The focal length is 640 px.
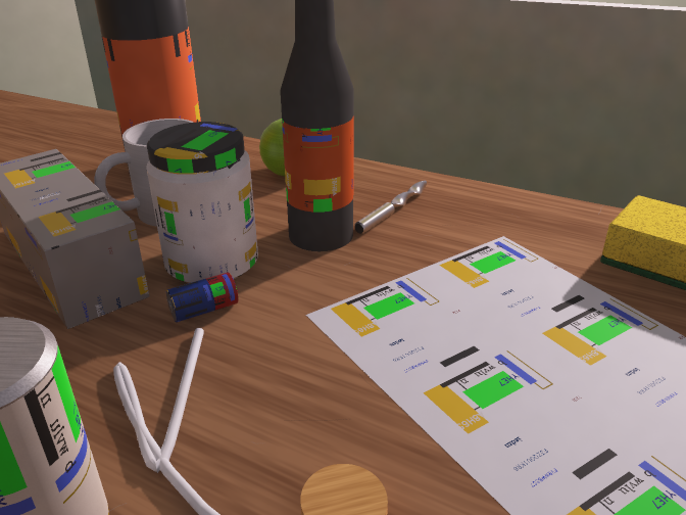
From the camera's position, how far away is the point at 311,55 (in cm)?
48.9

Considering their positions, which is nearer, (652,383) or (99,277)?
(652,383)

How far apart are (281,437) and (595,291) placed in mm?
281

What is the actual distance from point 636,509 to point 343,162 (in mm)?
322

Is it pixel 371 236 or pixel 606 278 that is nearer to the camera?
pixel 606 278

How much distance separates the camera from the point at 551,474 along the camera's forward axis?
1.199 ft

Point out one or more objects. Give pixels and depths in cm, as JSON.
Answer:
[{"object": "battery", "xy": [202, 296], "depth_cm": 47.6}, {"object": "box", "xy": [68, 236], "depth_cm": 45.4}]

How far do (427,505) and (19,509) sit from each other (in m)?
0.203

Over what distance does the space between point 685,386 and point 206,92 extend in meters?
0.965

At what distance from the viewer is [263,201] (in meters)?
0.653

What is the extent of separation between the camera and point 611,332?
47.2 centimetres

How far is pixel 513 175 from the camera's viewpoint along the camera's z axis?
3.191 ft

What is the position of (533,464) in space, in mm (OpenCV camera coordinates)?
(108, 118, 371)

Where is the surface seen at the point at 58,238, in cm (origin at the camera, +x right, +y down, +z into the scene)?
(-20.7, -1.4, 45.2)

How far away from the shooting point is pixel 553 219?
616 mm

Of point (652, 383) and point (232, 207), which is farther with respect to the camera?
point (232, 207)

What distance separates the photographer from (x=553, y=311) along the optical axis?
49.4cm

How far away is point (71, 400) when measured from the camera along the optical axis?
0.949 ft
